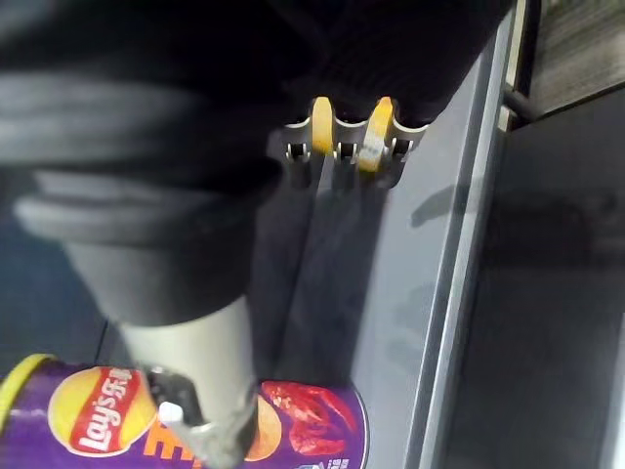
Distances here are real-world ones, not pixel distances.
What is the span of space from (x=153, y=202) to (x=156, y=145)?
0.034 ft

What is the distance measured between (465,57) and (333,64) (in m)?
0.032

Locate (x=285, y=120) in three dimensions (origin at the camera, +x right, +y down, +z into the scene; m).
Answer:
(-0.004, -0.026, 0.062)

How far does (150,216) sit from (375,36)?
0.186 ft

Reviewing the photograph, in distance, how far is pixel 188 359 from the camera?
0.073 meters

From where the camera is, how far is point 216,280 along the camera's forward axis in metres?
0.067

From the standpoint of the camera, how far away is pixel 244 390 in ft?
0.287

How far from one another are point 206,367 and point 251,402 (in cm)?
2.6

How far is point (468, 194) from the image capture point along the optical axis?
17.5 cm

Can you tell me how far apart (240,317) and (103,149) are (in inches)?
1.96

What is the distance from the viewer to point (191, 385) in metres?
0.077

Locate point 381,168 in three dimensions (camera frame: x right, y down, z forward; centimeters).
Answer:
(4.0, -4.0, 15.3)

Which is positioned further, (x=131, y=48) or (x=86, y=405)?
(x=86, y=405)

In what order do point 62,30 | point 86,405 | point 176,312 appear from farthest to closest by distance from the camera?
1. point 86,405
2. point 176,312
3. point 62,30

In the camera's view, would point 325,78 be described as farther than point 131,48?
Yes

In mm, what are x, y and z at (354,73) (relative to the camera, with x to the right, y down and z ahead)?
(12, -41, 71)

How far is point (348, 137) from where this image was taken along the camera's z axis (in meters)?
0.135

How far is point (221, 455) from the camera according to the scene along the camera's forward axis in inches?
3.63

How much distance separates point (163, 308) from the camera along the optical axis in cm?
6.5

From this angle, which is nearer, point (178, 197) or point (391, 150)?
point (178, 197)

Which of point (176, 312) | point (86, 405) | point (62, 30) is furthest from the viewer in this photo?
point (86, 405)

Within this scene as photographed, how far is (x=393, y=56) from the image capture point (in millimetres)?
66

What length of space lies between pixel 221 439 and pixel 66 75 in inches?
3.73
